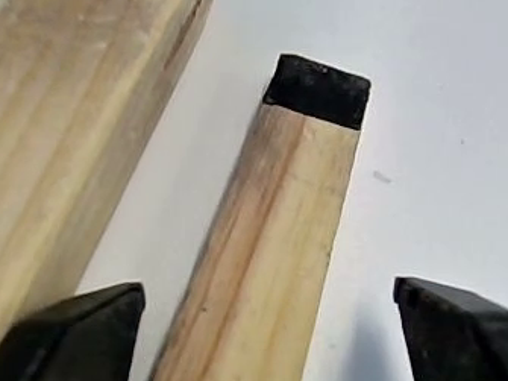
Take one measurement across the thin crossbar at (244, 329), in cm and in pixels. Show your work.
Physical size ≈ 2.8 cm
Endpoints: (178, 307), (306, 351)
Size in pixels = √((306 − 178)² + (351 − 307)²) = 135 px
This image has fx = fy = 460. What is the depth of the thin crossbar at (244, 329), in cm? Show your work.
Distance from the camera = focal length × physical size ÷ size in pixels = 460 × 2.8 ÷ 135 = 9.5 cm
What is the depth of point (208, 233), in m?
0.114
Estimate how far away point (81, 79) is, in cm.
9.6
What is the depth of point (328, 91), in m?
0.117
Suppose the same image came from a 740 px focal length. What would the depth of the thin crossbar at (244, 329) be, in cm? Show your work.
Distance from the camera = focal length × physical size ÷ size in pixels = 740 × 2.8 ÷ 135 = 15.3 cm
